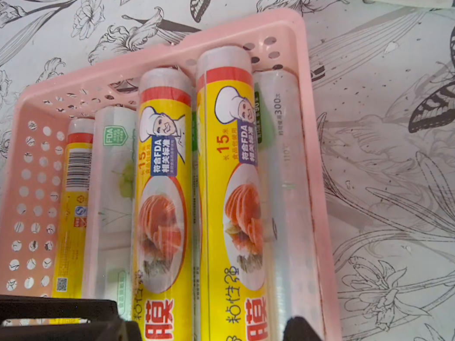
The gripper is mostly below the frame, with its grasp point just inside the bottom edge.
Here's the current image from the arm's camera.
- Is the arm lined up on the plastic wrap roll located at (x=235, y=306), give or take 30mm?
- no
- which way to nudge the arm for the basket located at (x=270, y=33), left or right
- With respect to the fingers, the basket located at (x=270, y=33) is located on the right.
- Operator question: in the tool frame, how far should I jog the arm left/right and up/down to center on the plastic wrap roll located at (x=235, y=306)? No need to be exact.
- To line the gripper up with the plastic wrap roll located at (x=235, y=306) in its own frame, it should move 15mm right and 45mm down.
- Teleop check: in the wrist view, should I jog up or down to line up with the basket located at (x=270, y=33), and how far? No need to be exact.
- The up/down move of the end effector in its own frame that lines it up with the basket located at (x=270, y=33) is 76mm up.
